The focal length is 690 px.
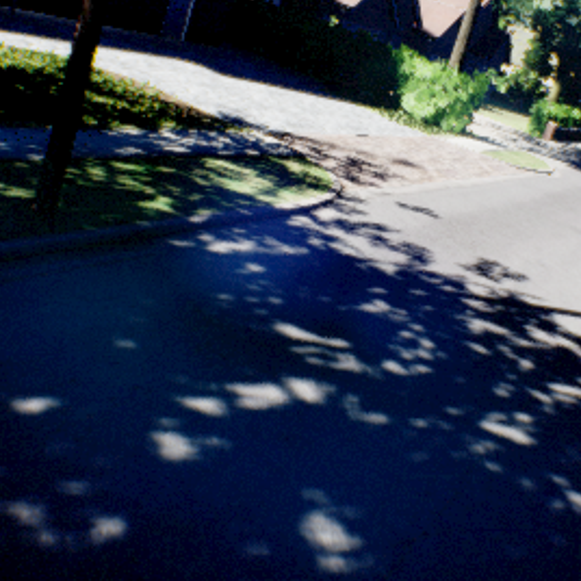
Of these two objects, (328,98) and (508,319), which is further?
(328,98)

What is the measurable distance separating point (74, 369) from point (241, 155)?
7.43 m

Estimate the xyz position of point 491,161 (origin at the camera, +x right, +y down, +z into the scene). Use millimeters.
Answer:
(6518, -4173, 21456)

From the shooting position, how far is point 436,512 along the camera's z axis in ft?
16.9

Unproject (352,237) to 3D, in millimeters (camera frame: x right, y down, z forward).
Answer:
(956, -821, 10323)

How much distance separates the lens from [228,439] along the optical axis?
5299 mm

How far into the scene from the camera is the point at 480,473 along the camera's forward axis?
574 cm

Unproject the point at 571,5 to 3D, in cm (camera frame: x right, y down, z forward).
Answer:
(1692, -1713, 3794)

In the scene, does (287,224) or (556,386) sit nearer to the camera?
(556,386)

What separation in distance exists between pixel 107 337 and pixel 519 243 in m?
9.05

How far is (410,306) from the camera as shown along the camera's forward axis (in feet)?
27.9

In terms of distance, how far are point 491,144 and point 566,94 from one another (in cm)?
2867

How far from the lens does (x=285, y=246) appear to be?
362 inches

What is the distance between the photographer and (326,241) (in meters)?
9.81

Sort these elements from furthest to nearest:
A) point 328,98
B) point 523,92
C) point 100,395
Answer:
1. point 523,92
2. point 328,98
3. point 100,395

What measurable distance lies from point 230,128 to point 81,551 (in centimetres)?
1093

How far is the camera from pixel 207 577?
13.7 feet

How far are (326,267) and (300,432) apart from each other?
3.59 metres

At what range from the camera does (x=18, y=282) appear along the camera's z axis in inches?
255

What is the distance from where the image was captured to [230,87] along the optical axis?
19174 mm

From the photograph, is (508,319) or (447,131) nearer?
(508,319)

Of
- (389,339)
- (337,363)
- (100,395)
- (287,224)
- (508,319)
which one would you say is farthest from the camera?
(287,224)

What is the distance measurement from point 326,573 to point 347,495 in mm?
736
